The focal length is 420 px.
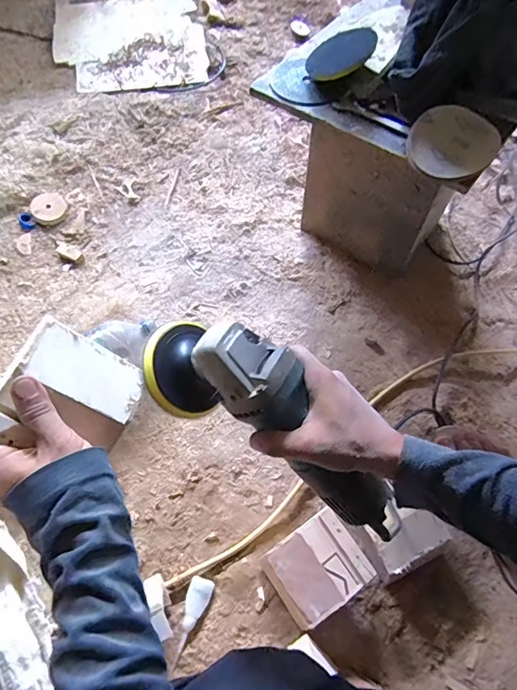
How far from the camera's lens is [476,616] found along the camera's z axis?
0.57 metres

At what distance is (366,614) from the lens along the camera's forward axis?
0.57 m

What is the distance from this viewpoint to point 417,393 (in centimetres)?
71.0

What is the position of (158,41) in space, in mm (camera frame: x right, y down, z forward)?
(-250, -760, 1058)

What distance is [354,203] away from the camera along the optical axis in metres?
0.72

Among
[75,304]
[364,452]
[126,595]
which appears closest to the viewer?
[126,595]

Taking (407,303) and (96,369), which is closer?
(96,369)

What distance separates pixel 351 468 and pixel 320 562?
257 millimetres

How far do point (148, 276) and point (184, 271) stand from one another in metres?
0.07

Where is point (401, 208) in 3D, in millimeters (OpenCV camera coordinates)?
(228, -217, 674)

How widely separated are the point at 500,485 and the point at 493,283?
60.7 centimetres

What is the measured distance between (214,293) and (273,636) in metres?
0.54

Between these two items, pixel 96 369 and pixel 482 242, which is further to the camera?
pixel 482 242

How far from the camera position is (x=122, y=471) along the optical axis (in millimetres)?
652

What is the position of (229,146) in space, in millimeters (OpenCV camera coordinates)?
(-64, -439, 935)

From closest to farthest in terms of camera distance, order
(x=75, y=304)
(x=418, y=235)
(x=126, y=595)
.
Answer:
(x=126, y=595) → (x=418, y=235) → (x=75, y=304)

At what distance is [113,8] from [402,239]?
3.339 feet

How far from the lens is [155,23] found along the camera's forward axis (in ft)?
3.58

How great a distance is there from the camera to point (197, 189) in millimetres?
900

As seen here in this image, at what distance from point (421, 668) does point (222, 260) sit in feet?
2.29

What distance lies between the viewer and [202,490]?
64.0 cm

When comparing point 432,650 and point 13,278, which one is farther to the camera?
point 13,278

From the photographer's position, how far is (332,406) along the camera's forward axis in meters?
0.35
